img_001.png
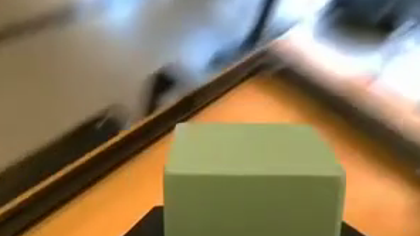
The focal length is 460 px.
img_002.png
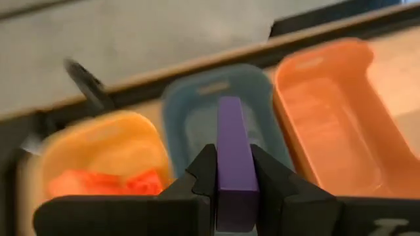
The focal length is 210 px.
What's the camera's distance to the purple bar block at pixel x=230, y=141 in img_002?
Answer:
10 centimeters
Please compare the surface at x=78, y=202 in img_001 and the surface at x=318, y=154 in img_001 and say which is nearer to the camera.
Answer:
the surface at x=318, y=154 in img_001
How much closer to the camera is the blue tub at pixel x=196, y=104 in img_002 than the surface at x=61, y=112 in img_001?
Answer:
159 centimeters
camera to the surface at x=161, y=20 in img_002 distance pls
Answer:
125 centimeters
